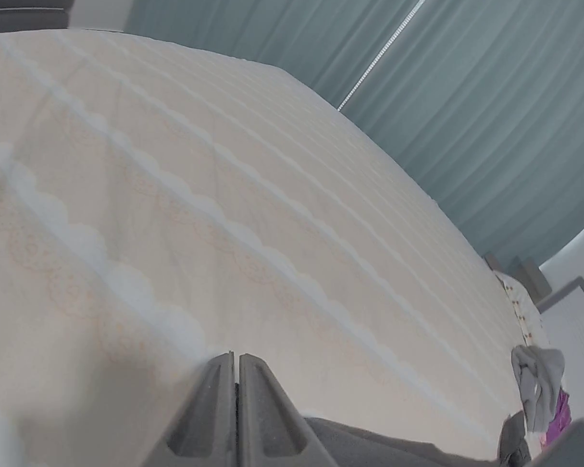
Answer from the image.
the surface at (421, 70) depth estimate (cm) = 108.9
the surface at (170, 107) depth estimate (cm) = 20.7
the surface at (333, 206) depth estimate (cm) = 27.4
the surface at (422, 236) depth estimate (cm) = 46.8
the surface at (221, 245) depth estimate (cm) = 14.0
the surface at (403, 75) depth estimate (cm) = 112.5
